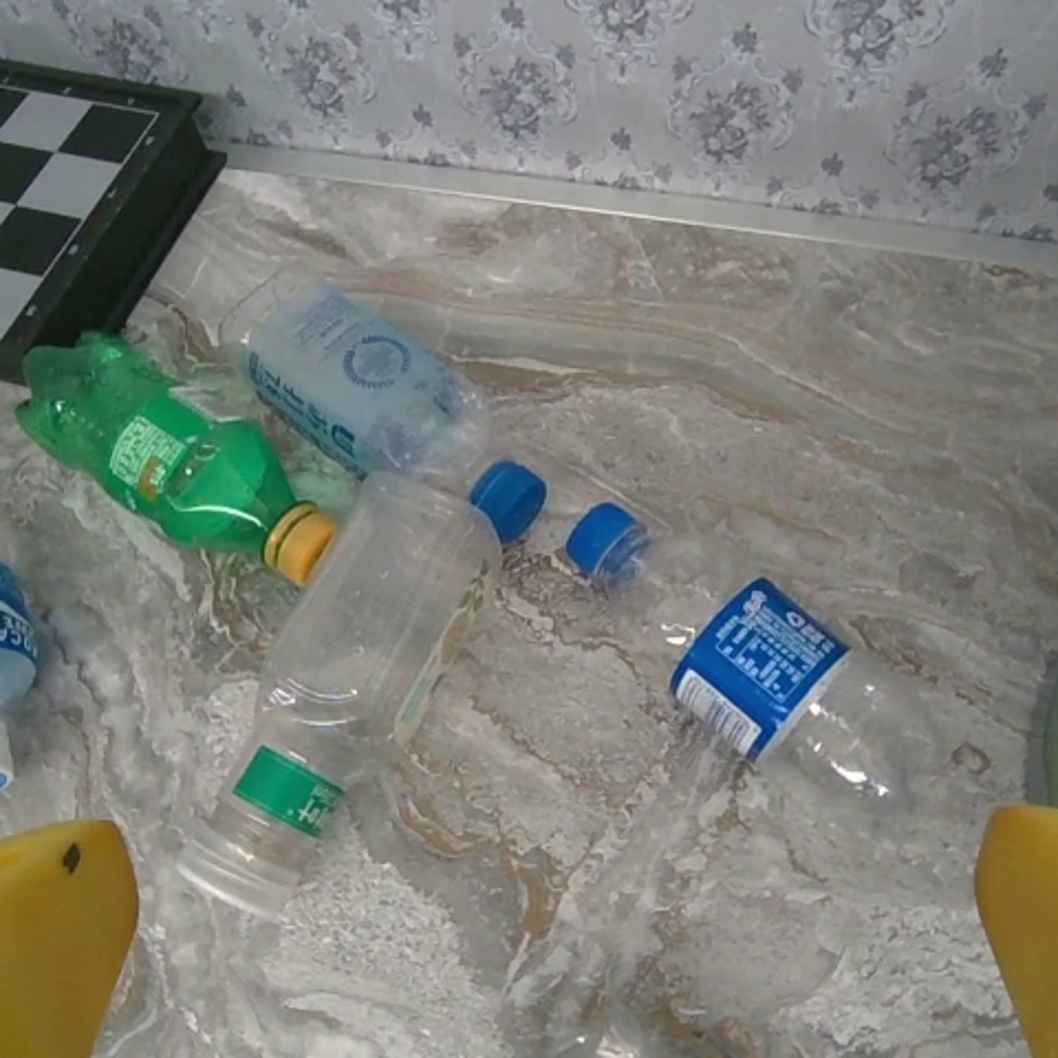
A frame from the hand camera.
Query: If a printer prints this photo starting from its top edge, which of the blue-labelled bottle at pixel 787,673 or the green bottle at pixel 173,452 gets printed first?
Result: the green bottle
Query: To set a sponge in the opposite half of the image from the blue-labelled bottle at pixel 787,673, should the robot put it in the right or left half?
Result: left
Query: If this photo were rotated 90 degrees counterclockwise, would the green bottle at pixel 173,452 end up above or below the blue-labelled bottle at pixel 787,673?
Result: below
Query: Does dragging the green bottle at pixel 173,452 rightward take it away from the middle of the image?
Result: no
